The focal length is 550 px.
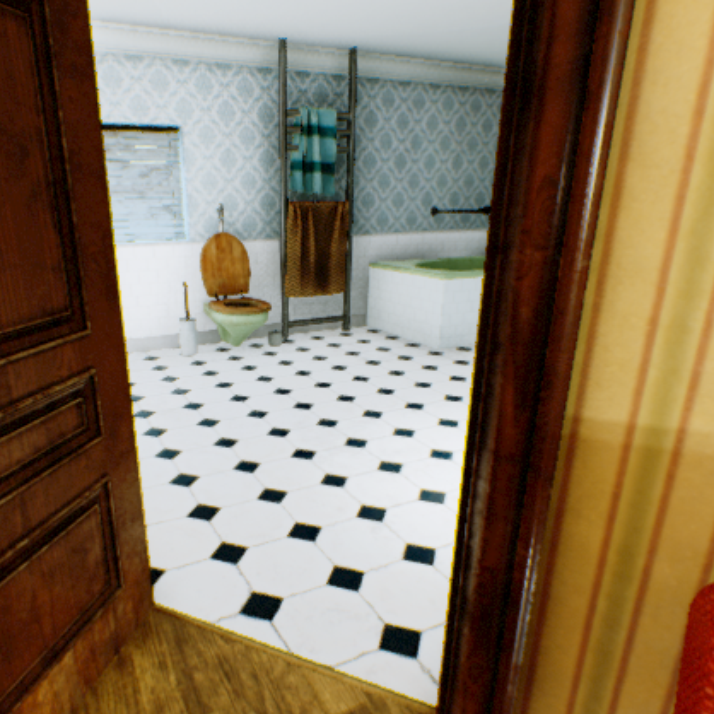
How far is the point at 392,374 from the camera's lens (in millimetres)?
5437

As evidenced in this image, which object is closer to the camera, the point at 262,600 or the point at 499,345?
the point at 499,345

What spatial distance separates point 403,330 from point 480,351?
18.4ft

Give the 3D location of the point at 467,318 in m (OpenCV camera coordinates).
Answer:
(1.22, -0.42, 6.55)

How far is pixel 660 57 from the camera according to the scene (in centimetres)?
115

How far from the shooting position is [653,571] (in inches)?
54.3

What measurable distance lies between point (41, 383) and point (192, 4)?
179 inches

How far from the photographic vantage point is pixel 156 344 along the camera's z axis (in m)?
6.08

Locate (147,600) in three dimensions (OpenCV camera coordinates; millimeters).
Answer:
(-862, 1002, 2093)

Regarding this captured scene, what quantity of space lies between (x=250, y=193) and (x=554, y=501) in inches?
222

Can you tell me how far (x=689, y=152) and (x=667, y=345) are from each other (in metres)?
0.38

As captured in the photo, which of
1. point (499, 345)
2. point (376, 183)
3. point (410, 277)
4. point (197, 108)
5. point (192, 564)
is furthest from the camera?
point (376, 183)

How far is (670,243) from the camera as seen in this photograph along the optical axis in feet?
3.98

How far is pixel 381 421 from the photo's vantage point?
4.27m

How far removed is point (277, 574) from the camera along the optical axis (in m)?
2.41

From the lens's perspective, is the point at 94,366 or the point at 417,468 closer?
the point at 94,366

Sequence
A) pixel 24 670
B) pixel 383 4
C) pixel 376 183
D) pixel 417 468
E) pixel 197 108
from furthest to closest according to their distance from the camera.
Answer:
pixel 376 183 > pixel 197 108 > pixel 383 4 > pixel 417 468 > pixel 24 670

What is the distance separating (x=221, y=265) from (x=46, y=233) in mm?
4796

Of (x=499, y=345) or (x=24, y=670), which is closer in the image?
(x=499, y=345)

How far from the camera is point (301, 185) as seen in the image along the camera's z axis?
21.0 ft

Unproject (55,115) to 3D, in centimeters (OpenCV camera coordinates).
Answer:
(-84, -67, 147)

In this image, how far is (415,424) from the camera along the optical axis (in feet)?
13.9

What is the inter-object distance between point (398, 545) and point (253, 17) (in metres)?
4.89
